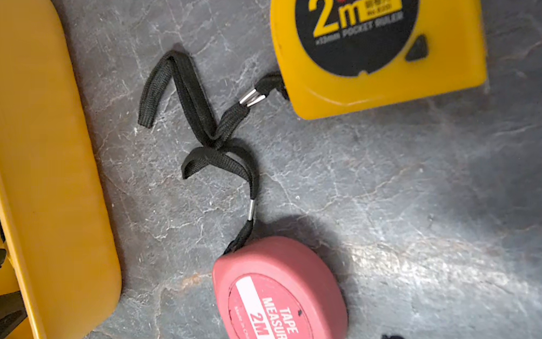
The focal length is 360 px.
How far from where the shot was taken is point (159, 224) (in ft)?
0.710

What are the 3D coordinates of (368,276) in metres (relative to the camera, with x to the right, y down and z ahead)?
(0.039, 0.041, 0.152)

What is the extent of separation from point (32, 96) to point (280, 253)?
0.504 ft

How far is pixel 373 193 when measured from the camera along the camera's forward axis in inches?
5.62

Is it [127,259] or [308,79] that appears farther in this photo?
[127,259]

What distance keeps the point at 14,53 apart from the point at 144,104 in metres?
0.072

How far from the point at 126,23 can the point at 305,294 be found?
15.7 centimetres

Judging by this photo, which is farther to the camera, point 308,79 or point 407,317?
point 407,317

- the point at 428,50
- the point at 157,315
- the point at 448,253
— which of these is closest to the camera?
the point at 428,50

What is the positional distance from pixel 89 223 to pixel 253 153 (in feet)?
0.390

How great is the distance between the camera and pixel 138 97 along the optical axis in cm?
19.9

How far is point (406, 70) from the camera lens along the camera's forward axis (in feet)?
0.335

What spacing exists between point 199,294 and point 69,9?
179 millimetres

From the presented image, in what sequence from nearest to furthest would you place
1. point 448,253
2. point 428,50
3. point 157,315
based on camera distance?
point 428,50 < point 448,253 < point 157,315

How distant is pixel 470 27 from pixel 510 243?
0.068 m

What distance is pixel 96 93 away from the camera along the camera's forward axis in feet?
0.715

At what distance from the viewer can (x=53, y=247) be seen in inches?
7.62

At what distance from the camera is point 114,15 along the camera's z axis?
19.3 centimetres

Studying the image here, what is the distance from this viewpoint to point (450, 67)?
0.319ft

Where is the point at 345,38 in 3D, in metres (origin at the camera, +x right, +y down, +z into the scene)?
(0.021, -0.036, 0.108)

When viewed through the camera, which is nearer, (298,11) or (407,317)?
(298,11)

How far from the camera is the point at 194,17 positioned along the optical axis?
0.166m

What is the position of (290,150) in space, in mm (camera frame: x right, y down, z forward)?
(8, -8, 157)
